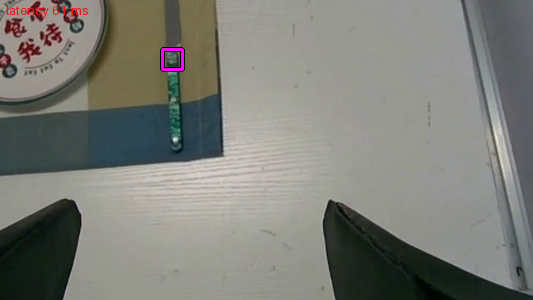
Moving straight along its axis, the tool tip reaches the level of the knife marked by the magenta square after 0.335 m.
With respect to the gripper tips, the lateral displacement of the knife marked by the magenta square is 0.049 m left.
